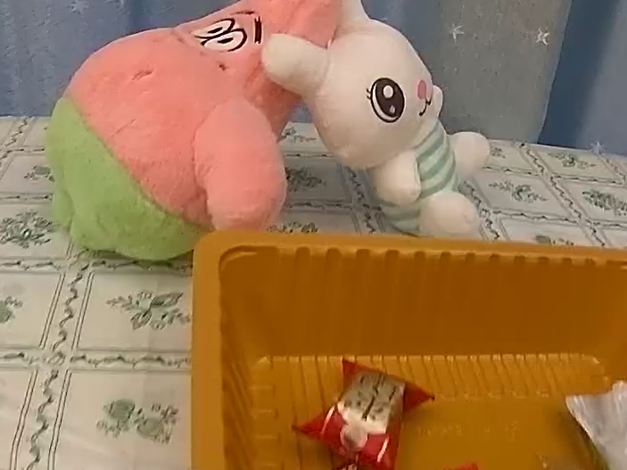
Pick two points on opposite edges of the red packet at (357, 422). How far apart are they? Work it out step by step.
Actual size ≈ 4.6 cm
Opposite edges: (341, 455), (383, 372)
Size in the image = √((383 − 341)² + (455 − 372)²) = 93 px
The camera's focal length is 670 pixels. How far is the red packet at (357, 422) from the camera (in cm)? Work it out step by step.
Distance from the camera = focal length × actual size / size in the image = 670 × 4.6 / 93 = 33.1 cm
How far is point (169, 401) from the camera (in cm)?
33.6
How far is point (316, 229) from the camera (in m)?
0.483
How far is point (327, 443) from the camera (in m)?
0.313
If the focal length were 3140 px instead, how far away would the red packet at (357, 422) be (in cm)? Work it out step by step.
Distance from the camera = focal length × actual size / size in the image = 3140 × 4.6 / 93 = 155.3 cm
